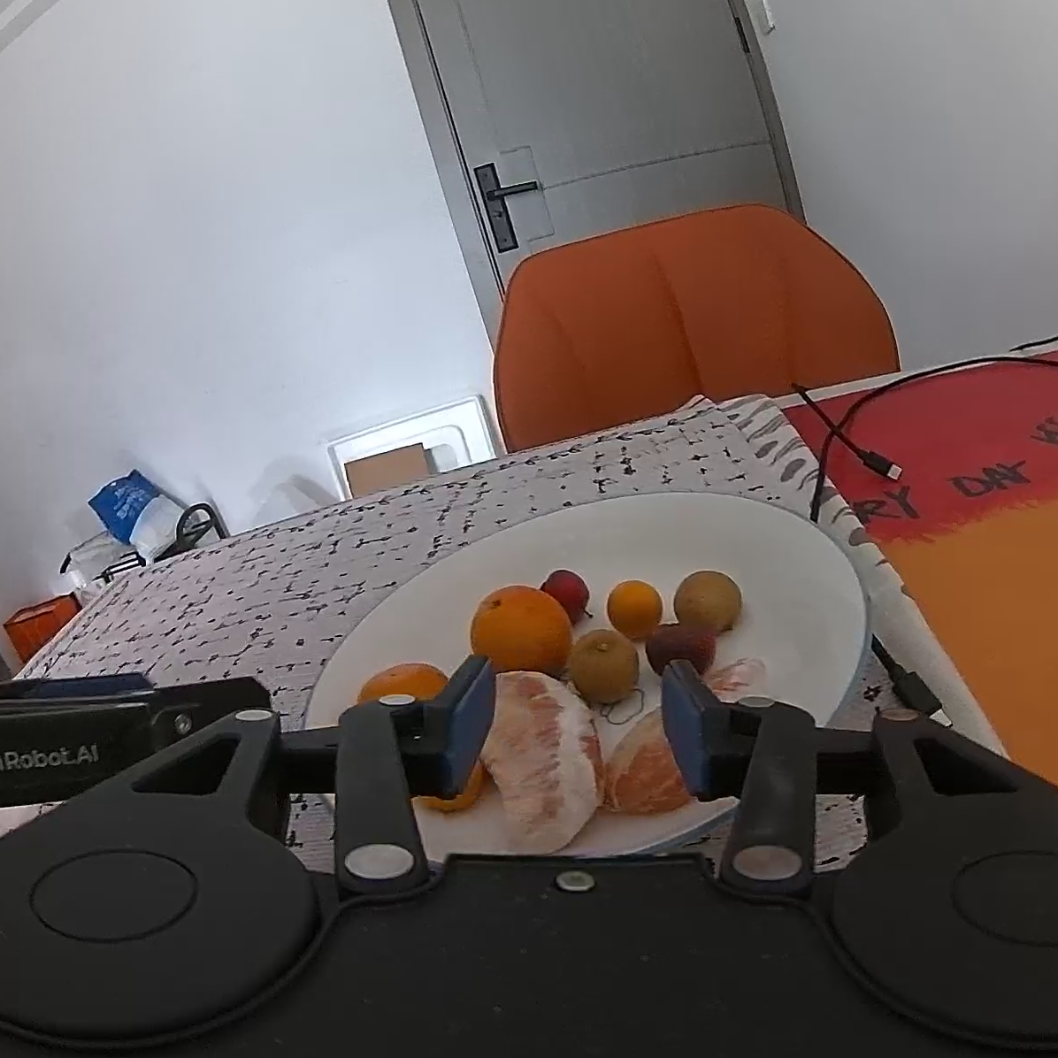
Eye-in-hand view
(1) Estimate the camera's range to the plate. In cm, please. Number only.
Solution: 22.7
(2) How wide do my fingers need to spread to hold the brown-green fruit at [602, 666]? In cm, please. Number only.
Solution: 2.5
